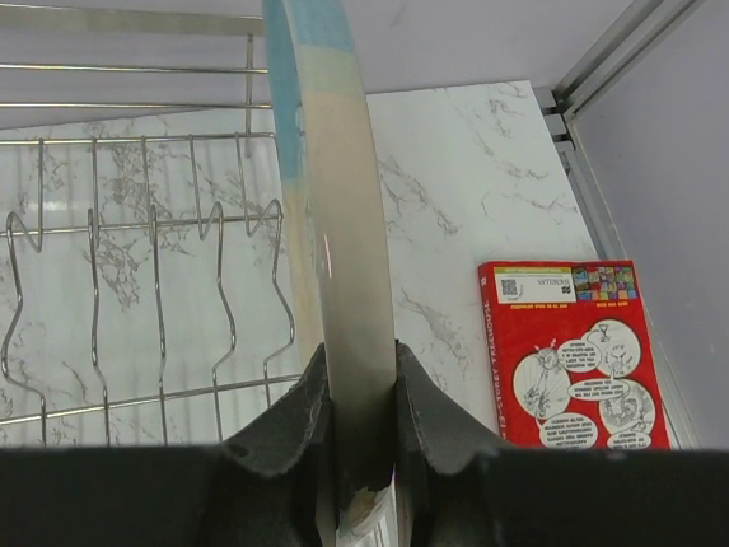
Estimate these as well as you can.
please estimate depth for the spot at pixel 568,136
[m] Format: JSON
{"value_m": 0.48}
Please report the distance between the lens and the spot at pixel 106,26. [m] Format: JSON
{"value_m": 0.28}
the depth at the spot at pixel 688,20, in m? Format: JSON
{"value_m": 0.38}
